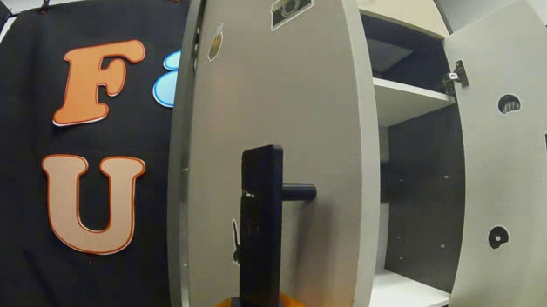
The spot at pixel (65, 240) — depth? I'd estimate 7.5 in.
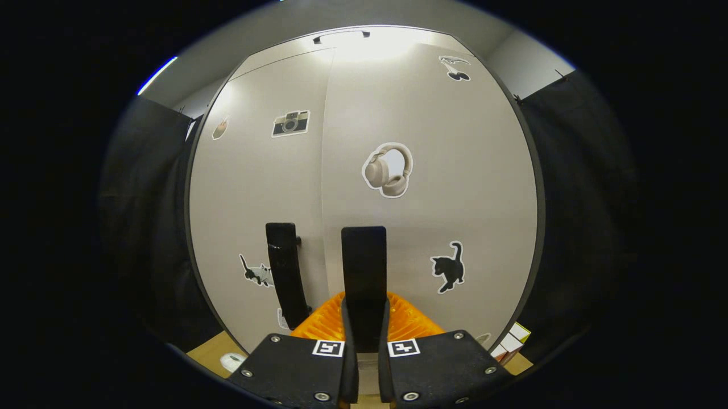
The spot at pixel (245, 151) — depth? I'd estimate 7.9 in.
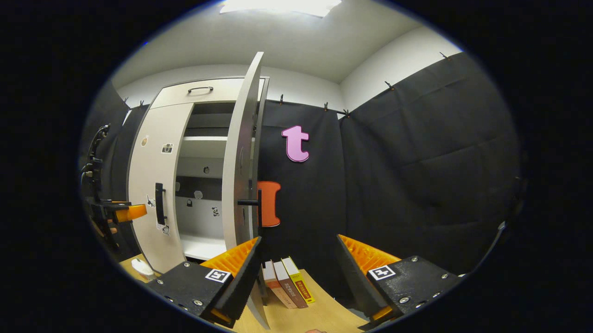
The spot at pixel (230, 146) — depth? I'd estimate 4.6 in.
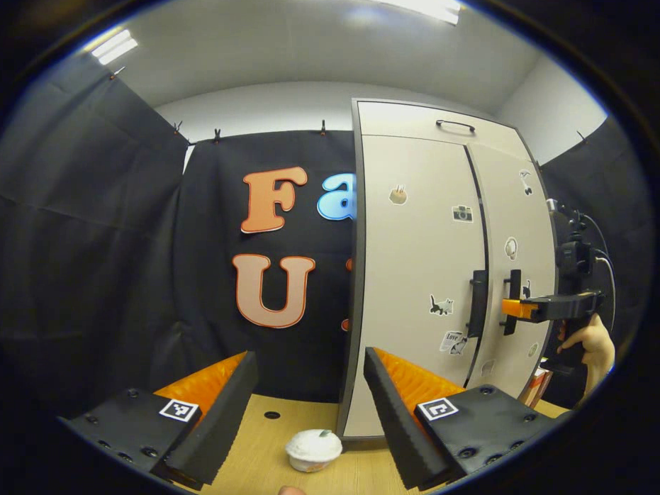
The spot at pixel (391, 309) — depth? I'd estimate 16.0 in.
